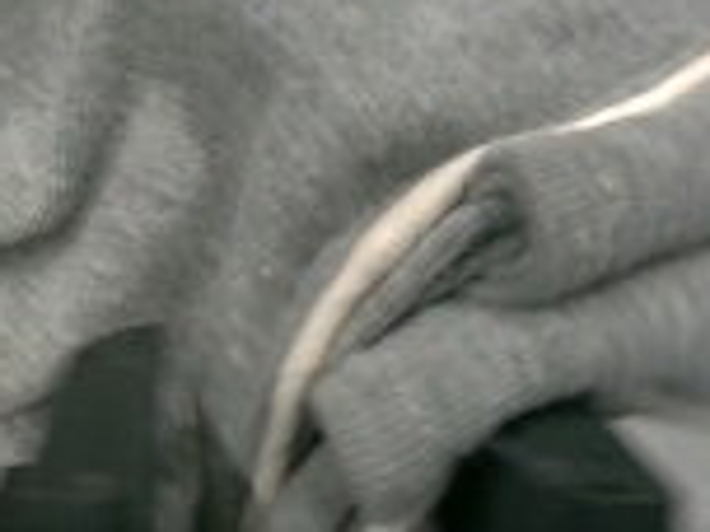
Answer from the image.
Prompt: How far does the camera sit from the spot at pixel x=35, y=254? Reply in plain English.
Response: Estimated at 4.5 inches.

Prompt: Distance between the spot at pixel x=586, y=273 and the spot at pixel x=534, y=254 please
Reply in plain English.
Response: They're about 0.2 inches apart.

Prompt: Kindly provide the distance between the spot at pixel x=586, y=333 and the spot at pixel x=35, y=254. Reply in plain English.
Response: Somewhere around 2.5 inches.

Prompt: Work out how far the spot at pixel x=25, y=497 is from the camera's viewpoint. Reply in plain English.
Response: The spot at pixel x=25, y=497 sits about 2.8 inches away.

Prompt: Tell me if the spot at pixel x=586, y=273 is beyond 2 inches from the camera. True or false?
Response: True

